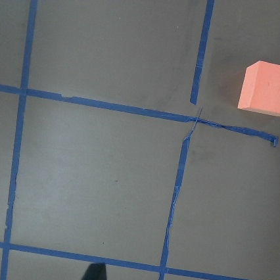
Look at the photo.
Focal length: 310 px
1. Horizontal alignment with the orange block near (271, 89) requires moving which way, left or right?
Right
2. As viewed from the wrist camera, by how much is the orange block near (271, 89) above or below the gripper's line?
Up by 0.121 m
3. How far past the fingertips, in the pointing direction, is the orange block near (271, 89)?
0.242 m
